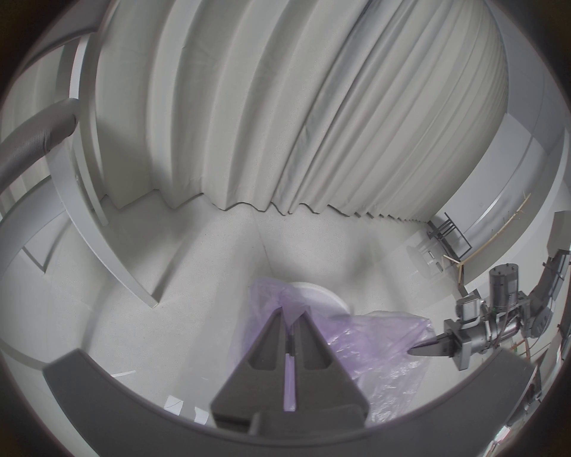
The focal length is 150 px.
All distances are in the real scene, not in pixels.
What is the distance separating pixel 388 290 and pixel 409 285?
0.28m

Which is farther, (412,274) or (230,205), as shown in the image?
(412,274)

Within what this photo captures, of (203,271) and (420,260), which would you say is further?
(420,260)

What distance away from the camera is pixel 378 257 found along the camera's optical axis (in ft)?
2.79

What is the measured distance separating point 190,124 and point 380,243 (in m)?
1.20

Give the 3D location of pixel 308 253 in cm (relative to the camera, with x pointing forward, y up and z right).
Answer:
(65.7, -10.6, 10.2)

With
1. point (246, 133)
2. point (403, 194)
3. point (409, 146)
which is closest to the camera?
point (246, 133)

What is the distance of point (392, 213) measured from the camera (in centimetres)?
130.0

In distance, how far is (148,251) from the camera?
0.39 m

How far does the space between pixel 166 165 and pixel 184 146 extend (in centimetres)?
8.4

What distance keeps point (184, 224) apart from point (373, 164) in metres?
0.95

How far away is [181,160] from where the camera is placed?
42.4 cm

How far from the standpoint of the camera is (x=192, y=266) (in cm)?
42.9

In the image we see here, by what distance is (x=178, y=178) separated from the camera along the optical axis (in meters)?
0.46

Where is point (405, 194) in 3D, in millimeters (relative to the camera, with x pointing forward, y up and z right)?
(1114, 301, 1049)

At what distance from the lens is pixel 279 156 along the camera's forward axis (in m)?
0.52

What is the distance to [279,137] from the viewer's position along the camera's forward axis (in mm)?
478

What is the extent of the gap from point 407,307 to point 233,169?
1086 millimetres

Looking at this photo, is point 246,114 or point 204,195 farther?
point 204,195

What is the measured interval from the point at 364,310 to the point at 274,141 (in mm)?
744

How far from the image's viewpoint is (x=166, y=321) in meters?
0.30

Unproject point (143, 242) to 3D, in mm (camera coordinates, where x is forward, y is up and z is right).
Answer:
(396, -45, -466)

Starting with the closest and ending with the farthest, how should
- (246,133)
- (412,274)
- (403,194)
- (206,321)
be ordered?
(206,321)
(246,133)
(412,274)
(403,194)
